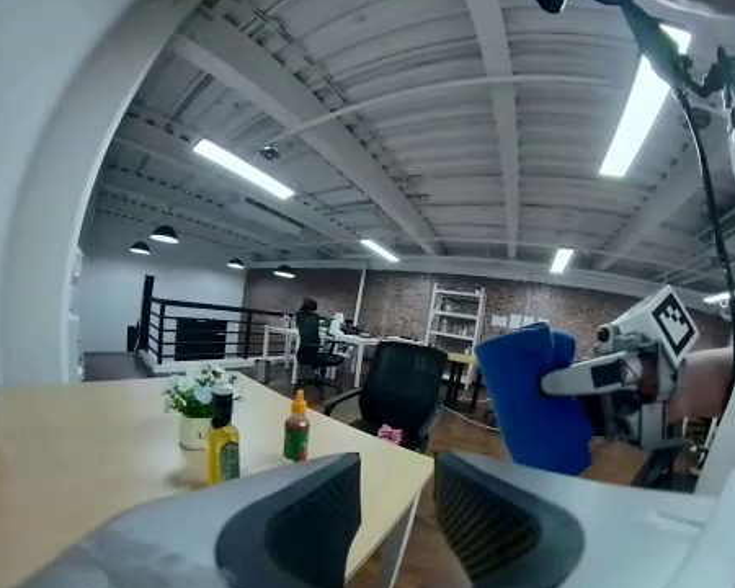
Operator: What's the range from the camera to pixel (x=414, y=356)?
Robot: 4.8ft from the camera.
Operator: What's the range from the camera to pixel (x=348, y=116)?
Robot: 7.2ft from the camera.
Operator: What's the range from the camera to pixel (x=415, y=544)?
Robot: 3.0ft from the camera.
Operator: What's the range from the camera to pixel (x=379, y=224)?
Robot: 16.0ft from the camera.
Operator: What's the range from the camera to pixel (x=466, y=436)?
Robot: 7.6ft from the camera.
